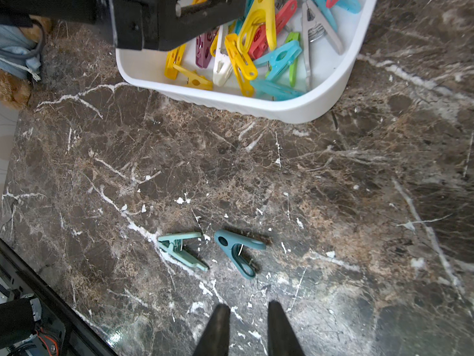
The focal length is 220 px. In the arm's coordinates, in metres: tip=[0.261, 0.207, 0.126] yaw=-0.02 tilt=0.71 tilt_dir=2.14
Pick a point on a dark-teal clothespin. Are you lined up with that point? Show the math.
Dark-teal clothespin: pixel (232, 241)
Spot straight below the gripper: (302, 263)
Offset right in the image: about -0.065 m
Offset up in the image: about 0.017 m
Image right, in the arm's axes = (cos(yaw), sin(yaw)) = (cos(-0.02), sin(-0.02)) = (1.000, -0.020)
Image up, in the arm's axes = (-sin(yaw), cos(yaw)) = (0.020, 1.000)
Move = offset right * image right + offset up * image up = -0.065 * (1.000, -0.020) + 0.017 * (0.020, 1.000) = (-0.065, 0.018) m
Target = tip + move = (0.261, 0.207) + (-0.065, 0.018) = (0.196, 0.225) m
Length of the move = sqrt((-0.065)^2 + 0.018^2) = 0.067 m
Lined up (within 0.02 m)? 0.067 >= 0.02, so no
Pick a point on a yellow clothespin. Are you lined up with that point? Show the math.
Yellow clothespin: pixel (262, 13)
Spot straight below the gripper: (302, 263)
Offset right in the image: about -0.022 m
Offset up in the image: about 0.206 m
Image right, in the arm's axes = (cos(yaw), sin(yaw)) = (cos(-0.02), sin(-0.02)) = (1.000, -0.020)
Image up, in the arm's axes = (-sin(yaw), cos(yaw)) = (0.020, 1.000)
Move = offset right * image right + offset up * image up = -0.022 * (1.000, -0.020) + 0.206 * (0.020, 1.000) = (-0.018, 0.206) m
Target = tip + move = (0.261, 0.207) + (-0.018, 0.206) = (0.243, 0.413) m
Length of the move = sqrt((-0.018)^2 + 0.206^2) = 0.207 m
Lined up (within 0.02 m)? 0.207 >= 0.02, so no
